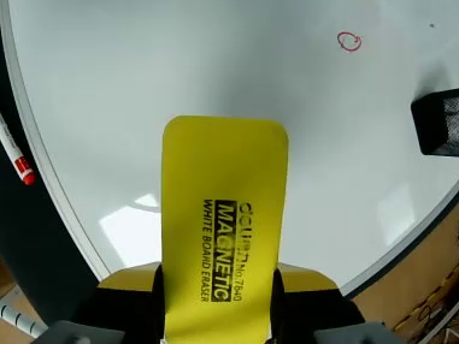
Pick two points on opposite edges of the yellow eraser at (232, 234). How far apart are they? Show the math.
Actual span ~ 4.6 cm
Opposite edges: (161, 231), (278, 237)
Span in pixels = sqrt((278 - 161)**2 + (237 - 231)**2) = 117 px
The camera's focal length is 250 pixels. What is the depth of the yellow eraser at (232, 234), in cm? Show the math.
Distance = focal length * actual span / span in pixels = 250 * 4.6 / 117 = 9.8 cm
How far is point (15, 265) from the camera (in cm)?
21.5
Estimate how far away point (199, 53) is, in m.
0.223
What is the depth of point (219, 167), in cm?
9.4
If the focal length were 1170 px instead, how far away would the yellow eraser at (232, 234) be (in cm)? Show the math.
Distance = focal length * actual span / span in pixels = 1170 * 4.6 / 117 = 46.0 cm
